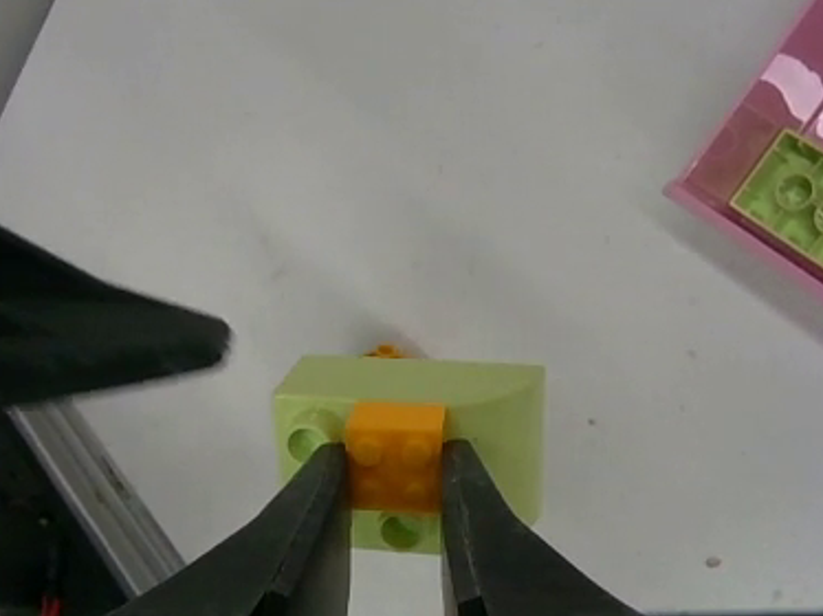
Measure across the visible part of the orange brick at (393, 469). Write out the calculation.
Physical size: about 1.8 cm
Edges: (391, 508), (397, 403)
Size in pixels = sqrt((397 - 391)^2 + (508 - 403)^2) = 105 px
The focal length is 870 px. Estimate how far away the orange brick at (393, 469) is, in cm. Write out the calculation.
Depth = focal length * physical size / size in pixels = 870 * 1.8 / 105 = 14.9 cm
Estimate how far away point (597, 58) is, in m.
0.358
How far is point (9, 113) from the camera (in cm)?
59.1
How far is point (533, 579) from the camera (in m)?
0.086
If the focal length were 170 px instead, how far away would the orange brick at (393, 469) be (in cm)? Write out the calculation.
Depth = focal length * physical size / size in pixels = 170 * 1.8 / 105 = 2.9 cm
